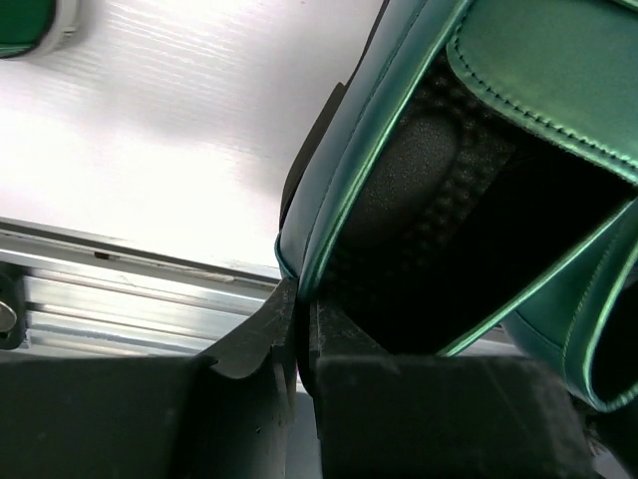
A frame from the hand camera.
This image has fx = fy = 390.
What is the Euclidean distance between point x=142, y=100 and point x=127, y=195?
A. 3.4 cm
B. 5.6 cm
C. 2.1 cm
B
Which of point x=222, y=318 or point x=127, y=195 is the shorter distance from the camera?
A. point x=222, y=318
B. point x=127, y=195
B
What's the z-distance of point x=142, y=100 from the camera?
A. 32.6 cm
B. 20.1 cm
B
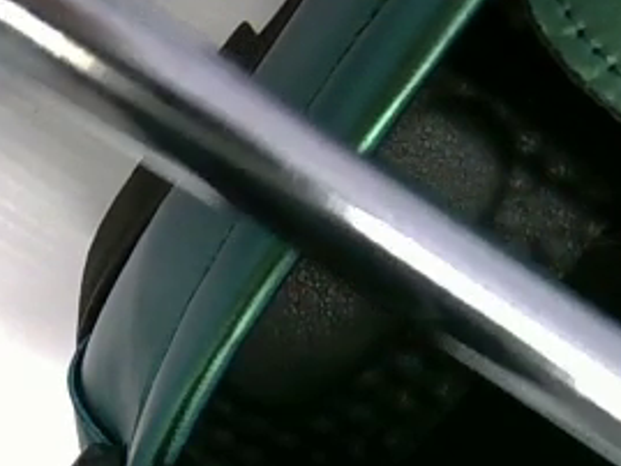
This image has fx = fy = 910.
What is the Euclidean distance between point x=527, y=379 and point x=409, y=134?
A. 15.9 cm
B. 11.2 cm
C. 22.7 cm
B
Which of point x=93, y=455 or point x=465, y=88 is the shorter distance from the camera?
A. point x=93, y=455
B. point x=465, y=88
A
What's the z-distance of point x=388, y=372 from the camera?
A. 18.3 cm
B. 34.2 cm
A
